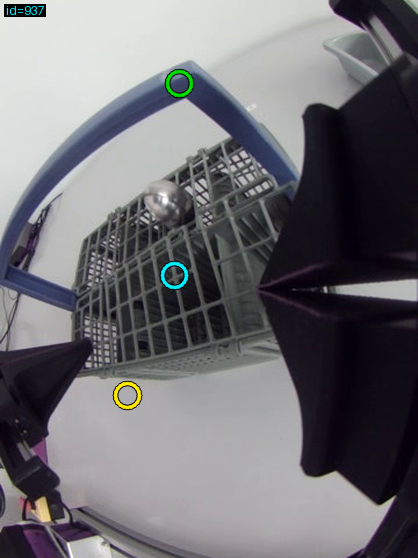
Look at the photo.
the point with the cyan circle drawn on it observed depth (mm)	150
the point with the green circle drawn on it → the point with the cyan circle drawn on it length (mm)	102
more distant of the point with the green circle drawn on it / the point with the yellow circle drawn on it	point with the yellow circle drawn on it
